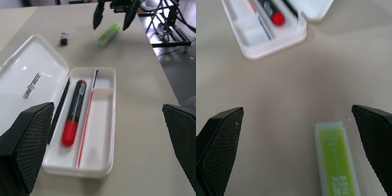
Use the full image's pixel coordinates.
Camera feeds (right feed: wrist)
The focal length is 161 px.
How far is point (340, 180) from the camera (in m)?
0.120
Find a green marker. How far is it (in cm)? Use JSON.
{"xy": [337, 159], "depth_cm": 12.6}
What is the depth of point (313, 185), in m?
0.126
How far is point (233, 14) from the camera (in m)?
0.247
